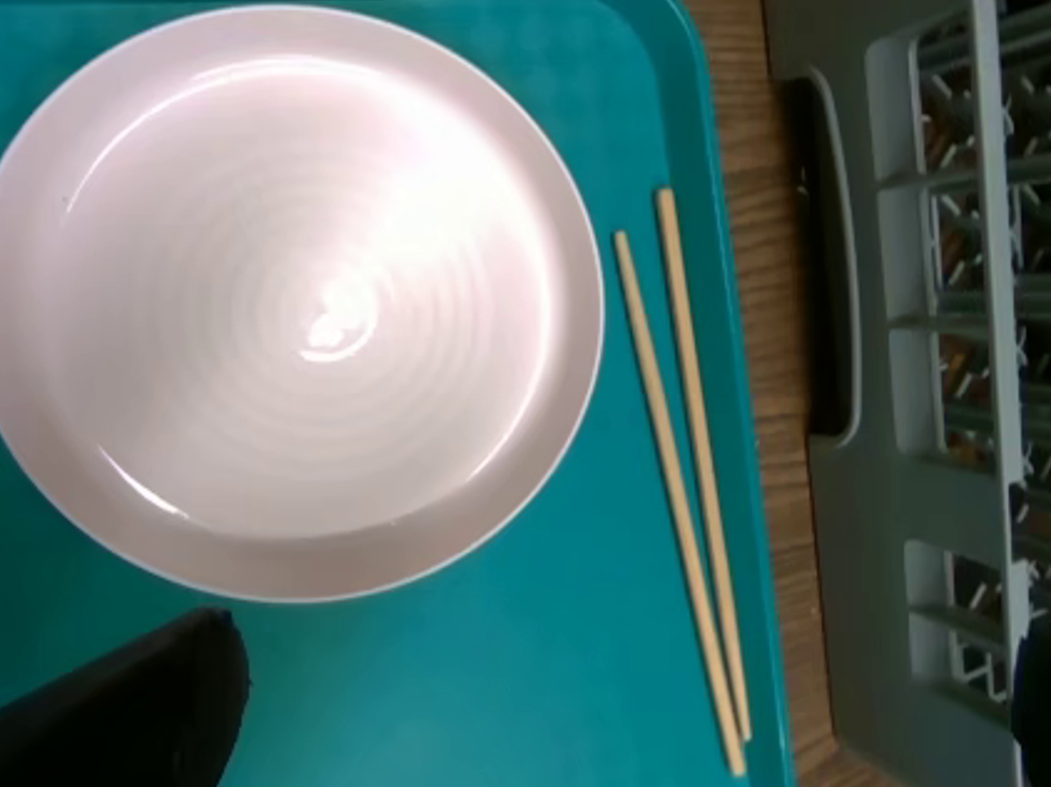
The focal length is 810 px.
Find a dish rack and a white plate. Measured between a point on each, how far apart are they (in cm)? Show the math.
Dish rack: pixel (955, 424), depth ≈ 29.6 cm
White plate: pixel (285, 272), depth ≈ 26.0 cm
Difference in the image plane ≈ 23.6 cm
Depth difference = 29.6 - 26.0 = 3.6 cm
Straight-line distance = √(difference in the image plane² + depth difference²) = √(23.6² + 3.6²) = 23.9 cm
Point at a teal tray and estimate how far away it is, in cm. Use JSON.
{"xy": [494, 688], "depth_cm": 30.6}
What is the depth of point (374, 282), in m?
0.272
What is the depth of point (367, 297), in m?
0.271
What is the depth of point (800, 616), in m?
0.366
